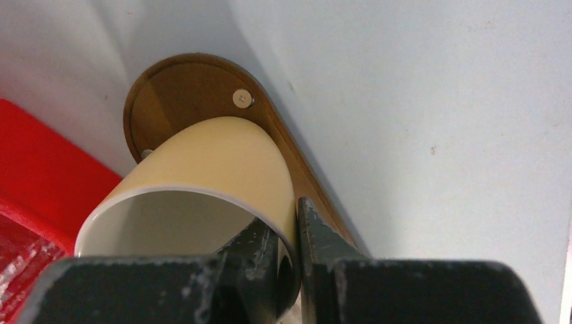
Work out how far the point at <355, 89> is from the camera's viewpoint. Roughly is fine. 0.21 m.
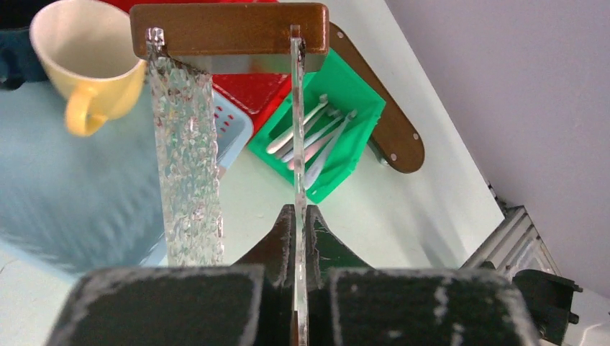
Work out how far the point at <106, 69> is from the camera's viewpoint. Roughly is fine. 0.30 m.
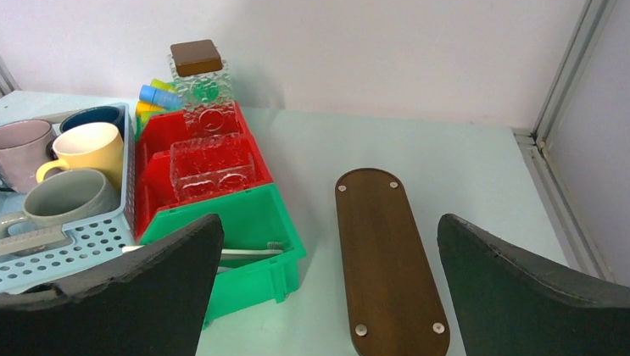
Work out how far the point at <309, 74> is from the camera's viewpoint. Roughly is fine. 0.73 m.
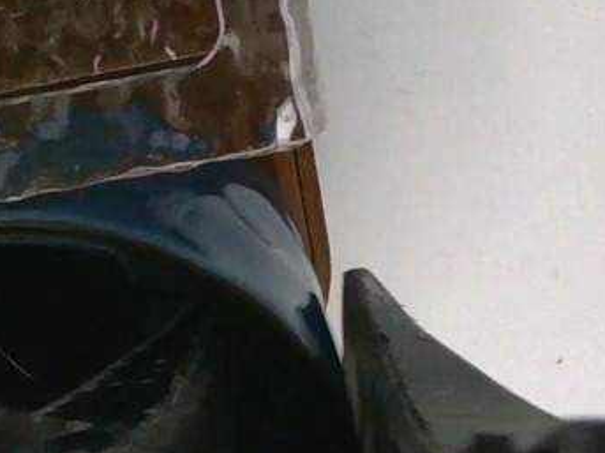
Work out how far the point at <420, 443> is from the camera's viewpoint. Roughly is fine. 0.07 m.
